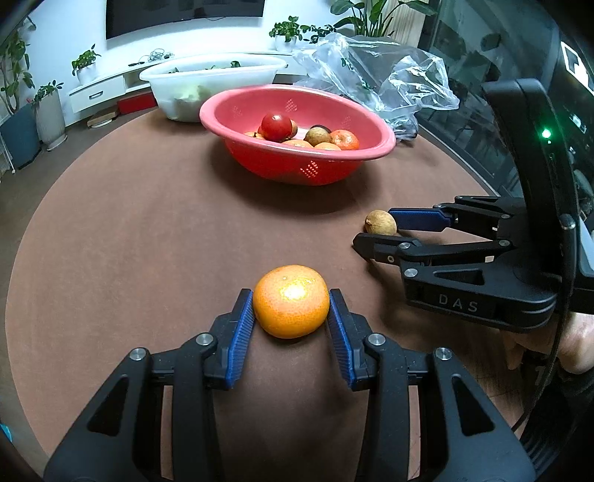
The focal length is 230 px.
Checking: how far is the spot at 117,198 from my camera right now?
17.3 cm.
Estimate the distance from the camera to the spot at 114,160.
21.2 cm.
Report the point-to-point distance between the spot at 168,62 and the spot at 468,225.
49.9 cm.
